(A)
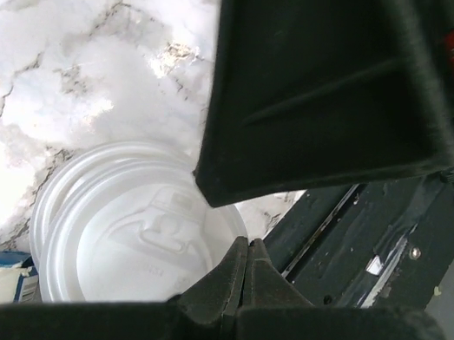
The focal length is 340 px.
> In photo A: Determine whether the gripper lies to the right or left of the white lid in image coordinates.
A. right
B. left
A. right
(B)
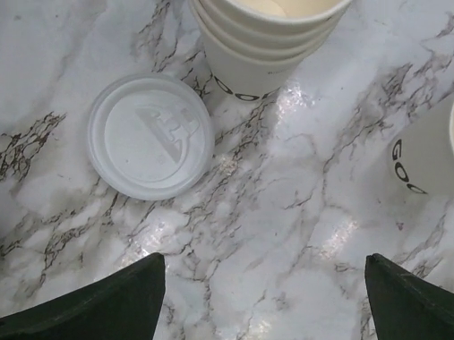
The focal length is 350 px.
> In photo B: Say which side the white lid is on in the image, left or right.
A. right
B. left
B. left
